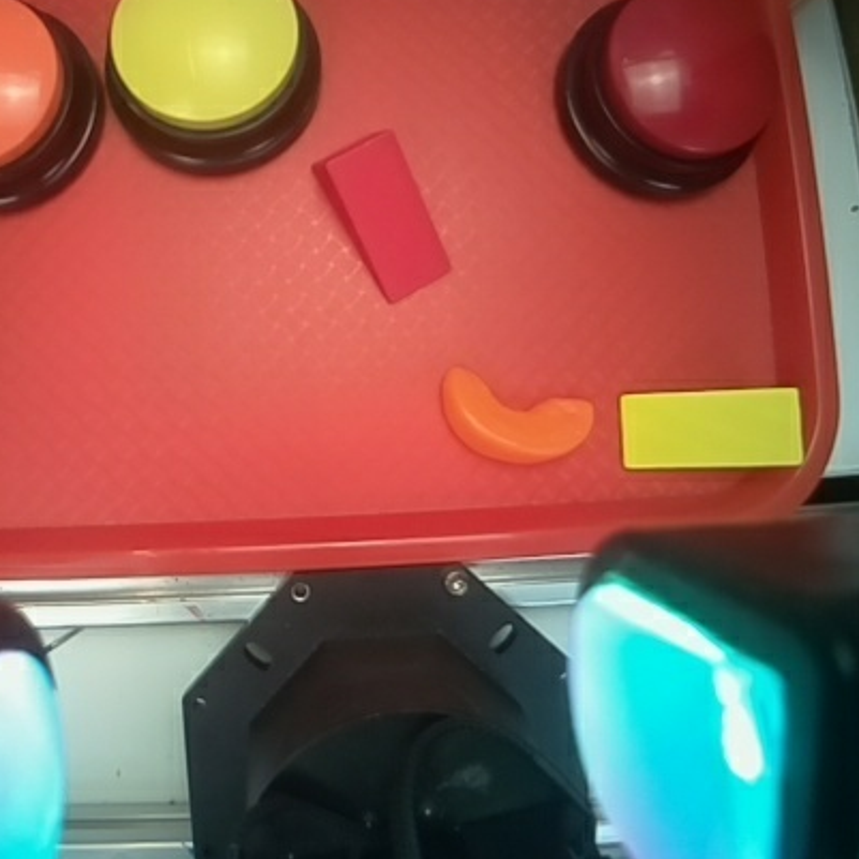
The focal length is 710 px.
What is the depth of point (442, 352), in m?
0.29
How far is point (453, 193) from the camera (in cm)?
29.1
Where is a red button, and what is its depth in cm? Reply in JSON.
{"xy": [671, 69], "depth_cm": 26.1}
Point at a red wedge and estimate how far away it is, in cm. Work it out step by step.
Location: (386, 215)
Edge pixels: (350, 147), (425, 284)
Apparent size = √((425 - 350)² + (284 - 147)²) = 156 px
Real size ≈ 6.2 cm
Depth = focal length · real size / apparent size = 710 · 6.2 / 156 = 28.2 cm
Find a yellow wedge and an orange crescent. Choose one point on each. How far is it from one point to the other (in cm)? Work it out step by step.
Yellow wedge: pixel (712, 425), depth ≈ 28.0 cm
Orange crescent: pixel (517, 420), depth ≈ 28.1 cm
Offset across the image ≈ 8.0 cm
Depth offset = 28.1 - 28.0 = 0.1 cm
Straight-line distance = √(offset across the image² + depth offset²) = √(8.0² + 0.1²) = 8.0 cm
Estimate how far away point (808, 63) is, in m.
0.30
